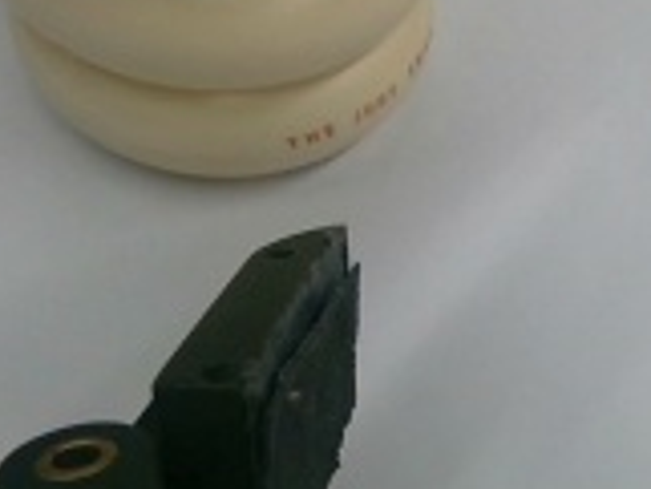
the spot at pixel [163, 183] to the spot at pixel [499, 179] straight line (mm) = 84
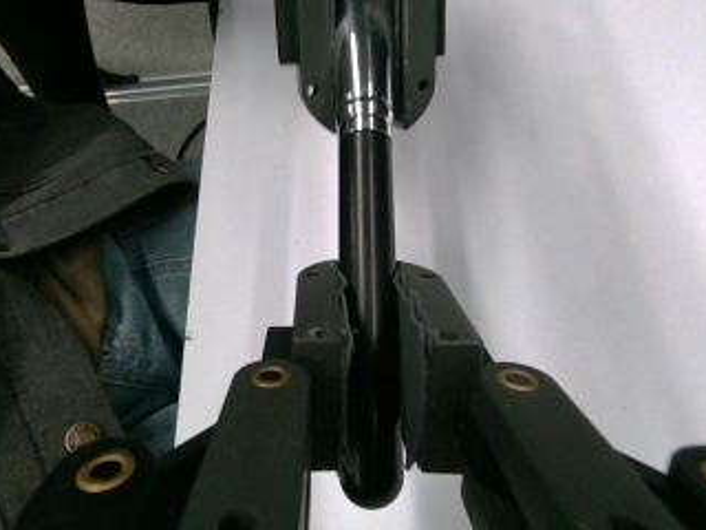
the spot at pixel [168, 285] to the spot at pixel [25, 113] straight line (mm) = 173
